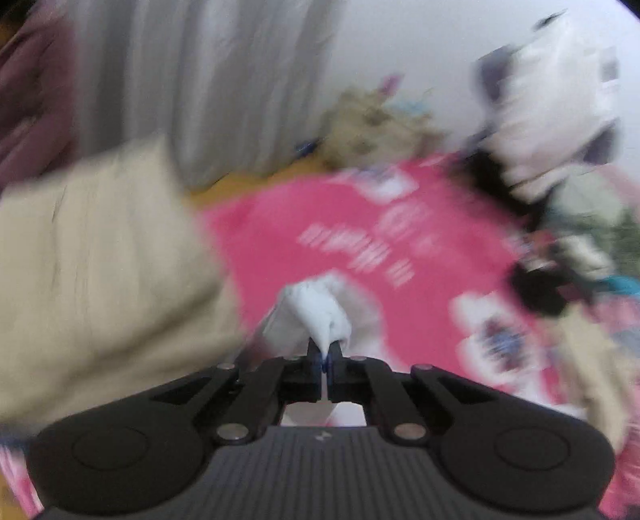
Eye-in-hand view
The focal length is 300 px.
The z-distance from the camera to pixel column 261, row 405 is 0.068 m.
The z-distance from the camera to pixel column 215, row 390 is 0.073 m.
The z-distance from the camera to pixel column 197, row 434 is 0.054 m.
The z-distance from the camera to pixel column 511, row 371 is 0.360 m.
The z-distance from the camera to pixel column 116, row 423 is 0.052 m.
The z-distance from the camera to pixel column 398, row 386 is 0.076 m.
